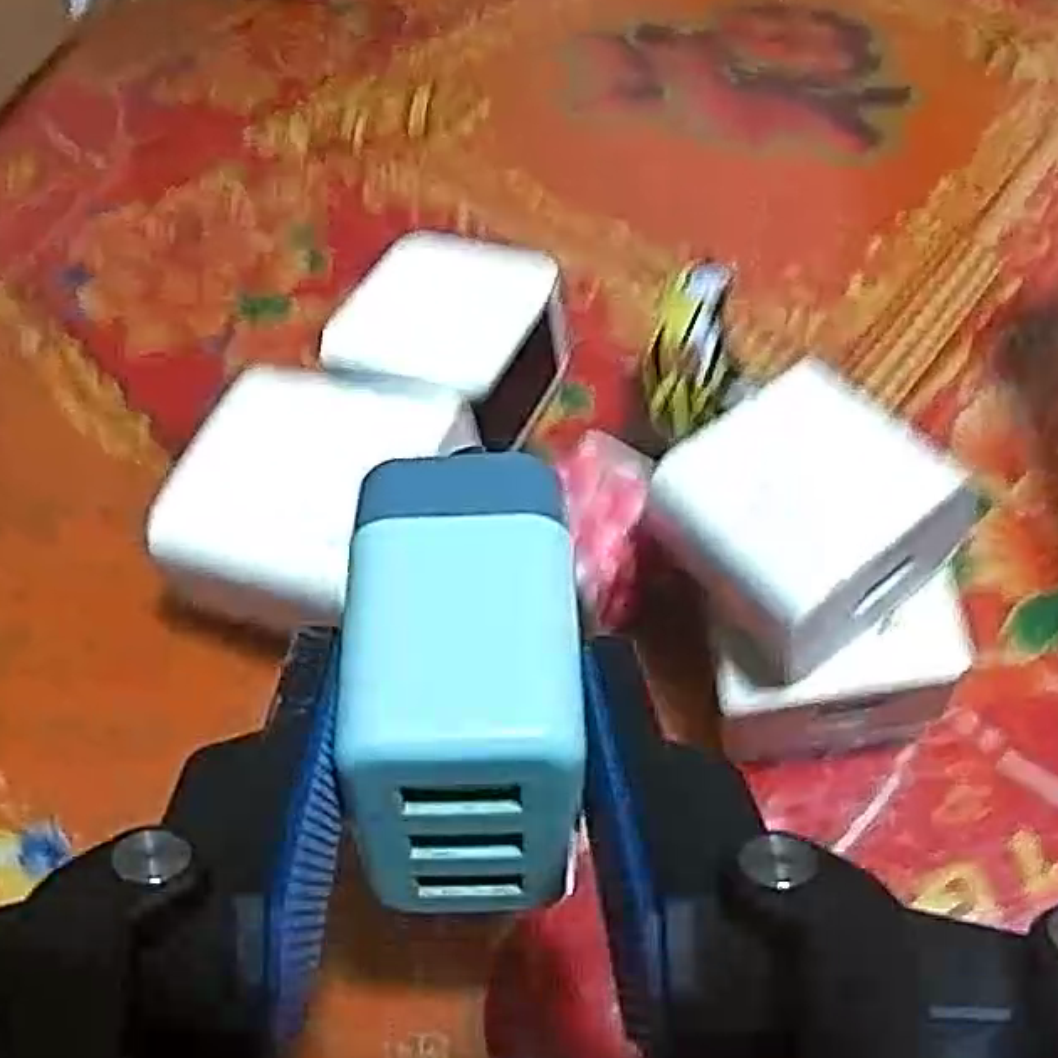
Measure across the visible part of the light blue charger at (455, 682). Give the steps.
Actual size ~ 2.4 cm
Edge pixels: (338, 682), (581, 682)
Size in the image = 581 - 338 = 243 px
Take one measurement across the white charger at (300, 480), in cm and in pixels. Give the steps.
Actual size ~ 6.3 cm
Edge pixels: (198, 608), (379, 383)
Size in the image = sqrt((379 - 198)**2 + (608 - 383)**2) = 289 px
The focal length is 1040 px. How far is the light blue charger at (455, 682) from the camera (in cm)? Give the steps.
Depth = focal length * actual size / size in the image = 1040 * 2.4 / 243 = 10.3 cm
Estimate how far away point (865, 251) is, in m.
0.285
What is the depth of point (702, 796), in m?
0.084
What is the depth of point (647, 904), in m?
0.071
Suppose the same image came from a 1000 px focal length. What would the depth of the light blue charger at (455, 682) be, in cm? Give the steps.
Depth = focal length * actual size / size in the image = 1000 * 2.4 / 243 = 9.9 cm
